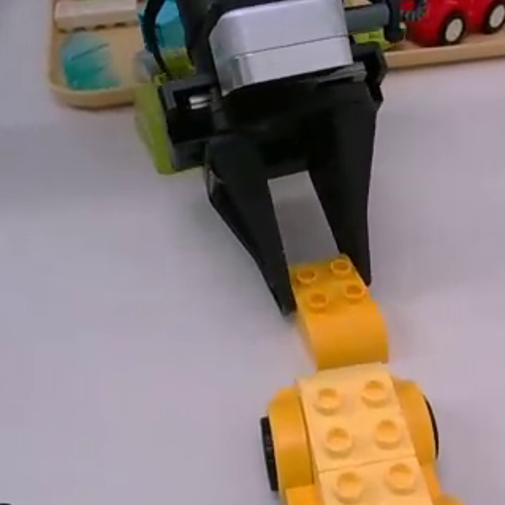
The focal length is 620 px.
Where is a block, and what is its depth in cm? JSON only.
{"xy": [341, 323], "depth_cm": 25.8}
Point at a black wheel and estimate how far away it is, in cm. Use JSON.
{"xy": [499, 11], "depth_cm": 48.9}
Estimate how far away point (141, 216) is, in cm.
34.0
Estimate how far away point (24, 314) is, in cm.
28.9
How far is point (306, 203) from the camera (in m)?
0.350
